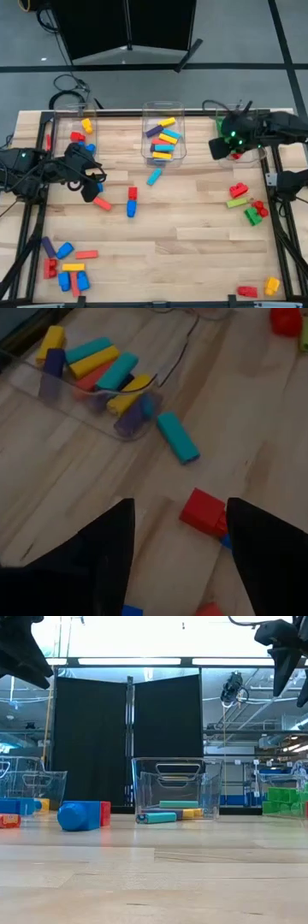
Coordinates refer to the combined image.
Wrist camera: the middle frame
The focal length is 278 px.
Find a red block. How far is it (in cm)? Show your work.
Pixel: (203, 511)
Edges: (203, 532), (221, 500)
Size in pixels = √((221 − 203)² + (532 − 500)²) = 37 px
Actual size ≈ 4.0 cm
Distance from the camera = focal length × actual size ÷ size in pixels = 278 × 4.0 ÷ 37 = 30.1 cm
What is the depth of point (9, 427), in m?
0.365
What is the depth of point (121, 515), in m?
0.087
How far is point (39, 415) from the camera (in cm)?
37.7
